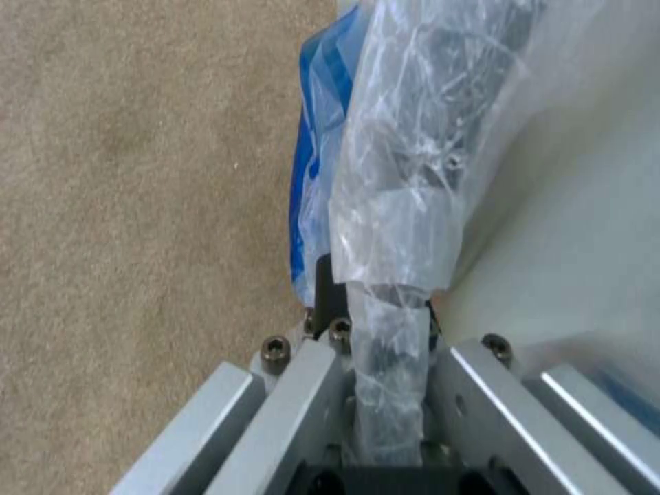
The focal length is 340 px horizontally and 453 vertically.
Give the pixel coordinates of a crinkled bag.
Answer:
[399, 207]

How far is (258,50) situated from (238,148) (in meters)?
0.114

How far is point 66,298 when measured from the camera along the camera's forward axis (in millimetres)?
370

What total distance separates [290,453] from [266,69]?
0.451 meters

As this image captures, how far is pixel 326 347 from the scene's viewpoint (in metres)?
0.092

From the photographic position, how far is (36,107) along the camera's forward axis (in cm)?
39.4

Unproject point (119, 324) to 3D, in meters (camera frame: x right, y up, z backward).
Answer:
(-0.239, -0.063, -0.376)

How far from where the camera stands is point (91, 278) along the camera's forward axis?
0.377m

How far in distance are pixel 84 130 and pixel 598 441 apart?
50.4cm

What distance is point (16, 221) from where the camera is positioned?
0.373m

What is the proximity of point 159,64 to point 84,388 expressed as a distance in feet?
1.003

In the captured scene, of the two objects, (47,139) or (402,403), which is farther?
(47,139)

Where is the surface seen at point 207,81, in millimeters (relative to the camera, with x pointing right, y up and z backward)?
(-160, 167, -434)

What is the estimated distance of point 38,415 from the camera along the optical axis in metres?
0.350

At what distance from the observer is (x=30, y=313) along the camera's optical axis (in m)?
0.362

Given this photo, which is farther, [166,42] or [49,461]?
[166,42]

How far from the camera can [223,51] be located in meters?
0.445

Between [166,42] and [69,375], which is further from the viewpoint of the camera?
[166,42]
